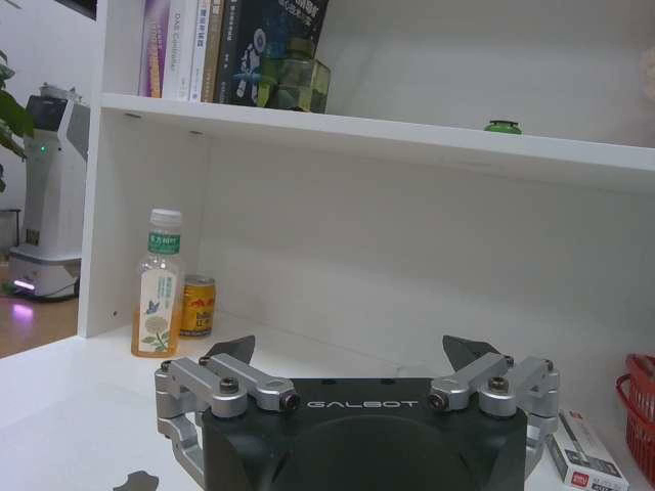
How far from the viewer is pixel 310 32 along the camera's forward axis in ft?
2.07

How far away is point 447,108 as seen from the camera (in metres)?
0.60

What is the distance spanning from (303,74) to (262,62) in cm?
6.5

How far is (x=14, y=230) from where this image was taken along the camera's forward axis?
3.24 m

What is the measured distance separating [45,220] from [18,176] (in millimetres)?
1153

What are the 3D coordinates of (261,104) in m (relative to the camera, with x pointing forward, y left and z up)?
(0.569, 0.095, 0.207)

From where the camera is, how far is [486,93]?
1.903 feet

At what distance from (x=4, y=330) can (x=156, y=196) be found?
2060mm

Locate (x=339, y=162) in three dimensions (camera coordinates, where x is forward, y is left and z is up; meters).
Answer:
(0.668, -0.017, 0.148)

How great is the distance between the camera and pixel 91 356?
53.3cm

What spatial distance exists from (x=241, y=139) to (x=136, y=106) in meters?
0.23

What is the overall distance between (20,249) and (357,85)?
2.68m

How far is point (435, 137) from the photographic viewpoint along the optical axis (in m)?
0.39

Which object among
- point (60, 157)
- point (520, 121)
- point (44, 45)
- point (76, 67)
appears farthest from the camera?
point (76, 67)

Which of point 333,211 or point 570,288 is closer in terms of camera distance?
point 570,288

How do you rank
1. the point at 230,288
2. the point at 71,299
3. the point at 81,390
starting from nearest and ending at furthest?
1. the point at 81,390
2. the point at 230,288
3. the point at 71,299

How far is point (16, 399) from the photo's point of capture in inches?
16.47

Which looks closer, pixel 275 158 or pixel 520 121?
pixel 520 121

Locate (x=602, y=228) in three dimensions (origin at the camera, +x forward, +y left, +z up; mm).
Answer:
(549, -377, 31)

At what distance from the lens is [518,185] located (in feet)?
1.90

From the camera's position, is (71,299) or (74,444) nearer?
(74,444)

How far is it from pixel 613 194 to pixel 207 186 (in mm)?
654

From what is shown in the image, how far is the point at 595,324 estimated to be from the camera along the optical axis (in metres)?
0.56
